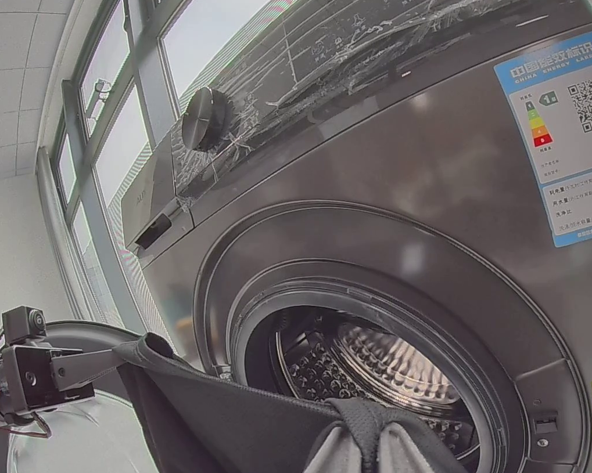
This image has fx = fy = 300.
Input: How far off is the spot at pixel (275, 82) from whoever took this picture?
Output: 8.7 inches
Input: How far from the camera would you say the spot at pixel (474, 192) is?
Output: 6.0 inches
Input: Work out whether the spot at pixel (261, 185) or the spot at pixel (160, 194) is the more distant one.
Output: the spot at pixel (160, 194)
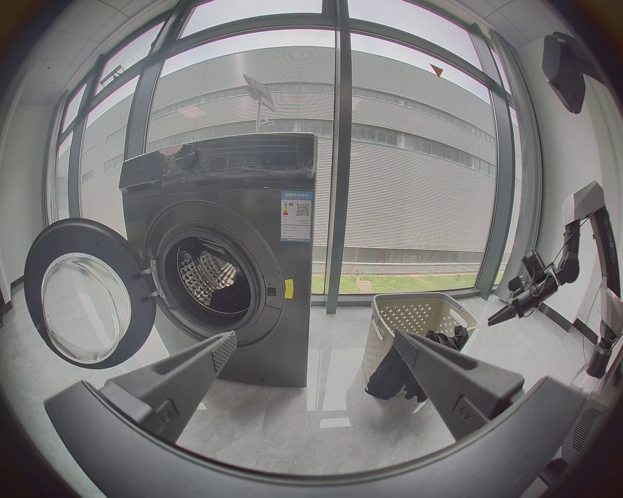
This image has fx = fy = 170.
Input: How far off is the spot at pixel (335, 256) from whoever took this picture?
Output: 36.8 inches
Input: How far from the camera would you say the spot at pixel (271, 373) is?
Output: 20.0 inches
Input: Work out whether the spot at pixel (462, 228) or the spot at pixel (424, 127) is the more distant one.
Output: the spot at pixel (462, 228)
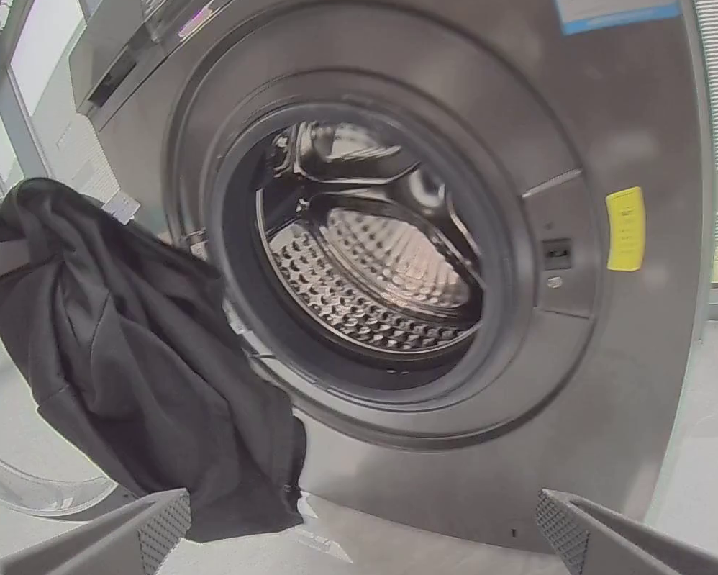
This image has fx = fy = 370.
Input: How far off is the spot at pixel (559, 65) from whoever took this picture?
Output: 7.1 inches
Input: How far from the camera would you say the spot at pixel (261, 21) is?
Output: 9.6 inches
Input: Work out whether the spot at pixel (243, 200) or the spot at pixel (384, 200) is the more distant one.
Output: the spot at pixel (384, 200)
